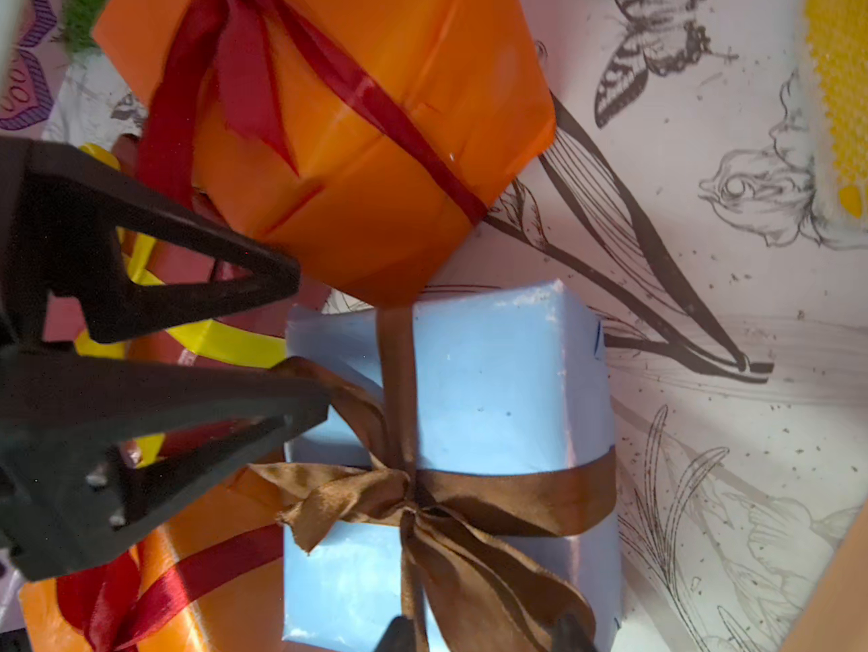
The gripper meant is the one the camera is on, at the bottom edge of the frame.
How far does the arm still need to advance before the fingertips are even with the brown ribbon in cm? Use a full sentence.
Moving straight along its axis, the tool tip reaches the level of the brown ribbon after 4 centimetres.
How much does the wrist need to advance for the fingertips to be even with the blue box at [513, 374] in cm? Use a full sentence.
In the pointing direction, the distance still to close between the jaws and the blue box is 8 centimetres.
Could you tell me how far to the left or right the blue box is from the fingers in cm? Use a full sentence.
The lateral shift required before the jaws line up with the blue box is 1 centimetre to the right.
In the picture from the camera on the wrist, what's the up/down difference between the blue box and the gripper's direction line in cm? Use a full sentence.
In the eye-in-hand camera, the up/down gap between the gripper's aim and the blue box is 2 centimetres up.
